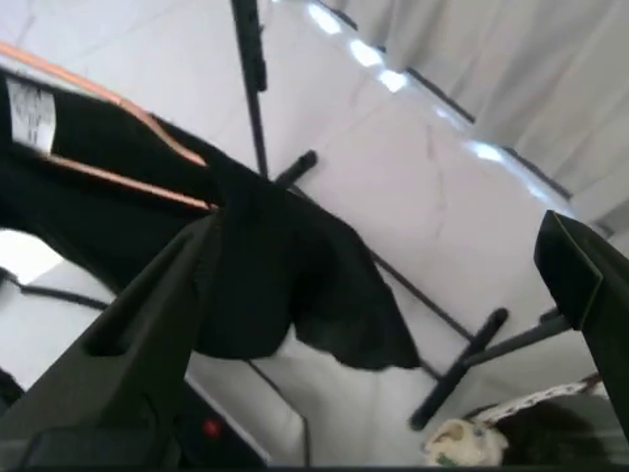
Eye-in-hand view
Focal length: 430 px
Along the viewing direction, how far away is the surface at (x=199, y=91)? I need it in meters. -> 1.43 metres
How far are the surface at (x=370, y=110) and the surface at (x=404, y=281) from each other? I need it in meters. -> 0.60 metres
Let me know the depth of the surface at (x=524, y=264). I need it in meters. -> 1.21 metres
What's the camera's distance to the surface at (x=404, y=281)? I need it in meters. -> 1.18 metres
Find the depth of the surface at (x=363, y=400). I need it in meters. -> 1.05 metres
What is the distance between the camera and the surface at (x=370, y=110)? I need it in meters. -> 1.42 metres
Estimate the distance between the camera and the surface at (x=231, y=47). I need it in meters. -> 1.51 metres
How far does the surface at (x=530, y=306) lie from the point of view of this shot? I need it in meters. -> 1.16 metres
